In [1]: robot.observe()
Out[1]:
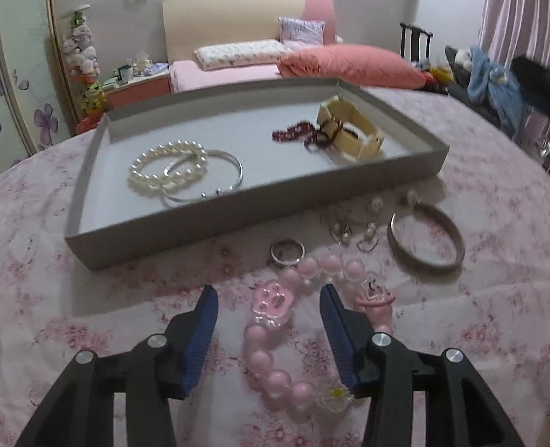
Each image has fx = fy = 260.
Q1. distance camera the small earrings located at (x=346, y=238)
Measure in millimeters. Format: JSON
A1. {"result_mm": 167}

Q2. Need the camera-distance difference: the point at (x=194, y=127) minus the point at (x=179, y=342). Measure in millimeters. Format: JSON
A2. {"result_mm": 192}

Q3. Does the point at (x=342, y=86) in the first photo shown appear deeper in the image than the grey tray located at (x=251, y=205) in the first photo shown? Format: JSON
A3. {"result": true}

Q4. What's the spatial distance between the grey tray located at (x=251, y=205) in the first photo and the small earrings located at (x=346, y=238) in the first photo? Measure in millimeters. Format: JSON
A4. {"result_mm": 66}

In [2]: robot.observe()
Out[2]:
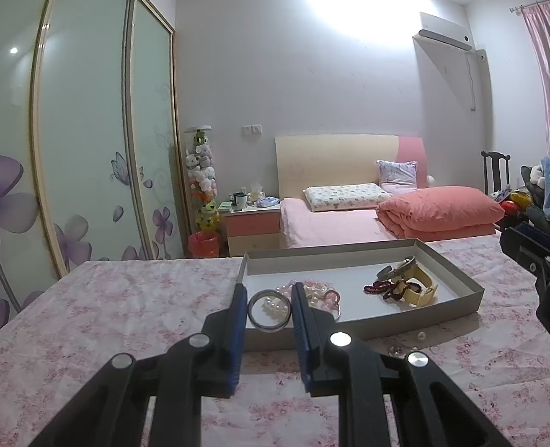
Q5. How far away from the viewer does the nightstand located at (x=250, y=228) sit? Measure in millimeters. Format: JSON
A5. {"result_mm": 2067}

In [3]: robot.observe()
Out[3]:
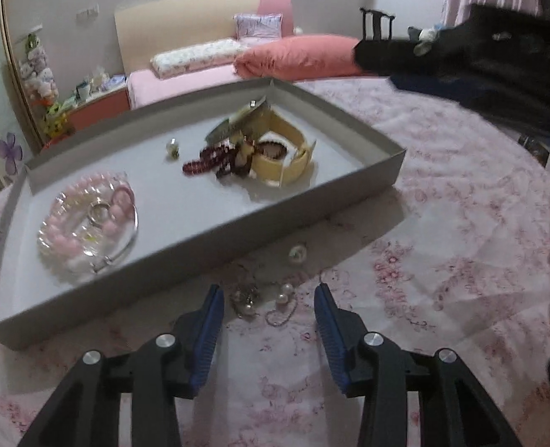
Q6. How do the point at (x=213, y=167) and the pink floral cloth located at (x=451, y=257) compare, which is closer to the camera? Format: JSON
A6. {"result": "pink floral cloth located at (x=451, y=257)"}

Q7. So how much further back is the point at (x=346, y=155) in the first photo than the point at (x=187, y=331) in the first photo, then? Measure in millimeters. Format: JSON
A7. {"result_mm": 154}

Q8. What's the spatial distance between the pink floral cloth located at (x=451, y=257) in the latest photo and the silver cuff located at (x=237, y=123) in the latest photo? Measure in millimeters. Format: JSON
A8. {"result_mm": 189}

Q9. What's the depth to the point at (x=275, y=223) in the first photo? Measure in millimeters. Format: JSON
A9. {"result_mm": 175}

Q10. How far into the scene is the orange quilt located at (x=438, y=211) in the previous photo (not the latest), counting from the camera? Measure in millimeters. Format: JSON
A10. {"result_mm": 1131}

